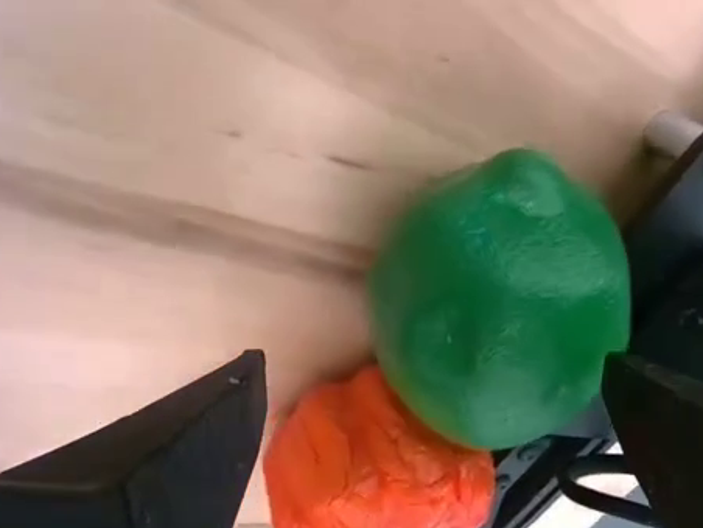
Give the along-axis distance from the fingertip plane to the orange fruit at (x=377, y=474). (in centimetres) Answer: Roughly 2.6 centimetres ahead of the tips.
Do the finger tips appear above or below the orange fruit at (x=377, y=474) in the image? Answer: The finger tips appear above the orange fruit at (x=377, y=474) in the image.
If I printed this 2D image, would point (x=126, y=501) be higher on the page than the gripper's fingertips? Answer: No.
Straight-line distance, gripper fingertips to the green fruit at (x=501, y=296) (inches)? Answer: Looks like 0.8 inches.
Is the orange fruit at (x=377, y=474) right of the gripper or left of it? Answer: Easy: left.
